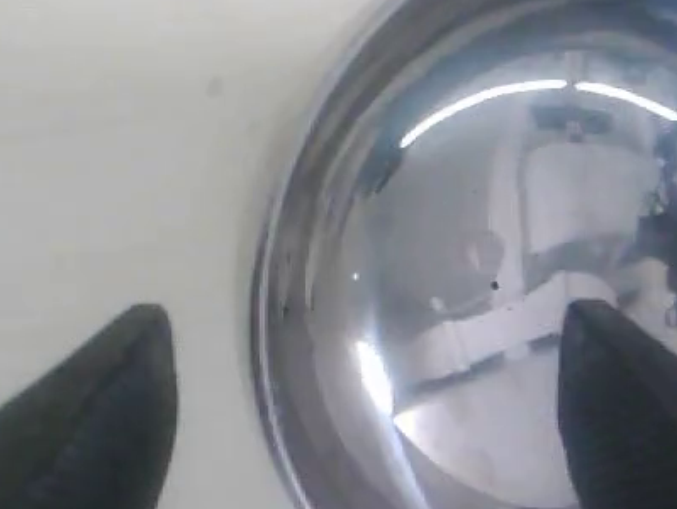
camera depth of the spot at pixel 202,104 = 7 inches
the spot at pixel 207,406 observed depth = 8 inches
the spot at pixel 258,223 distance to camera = 8 inches
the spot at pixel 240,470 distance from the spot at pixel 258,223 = 2 inches
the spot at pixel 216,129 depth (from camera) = 7 inches
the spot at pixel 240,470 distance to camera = 8 inches
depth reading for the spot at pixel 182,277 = 8 inches
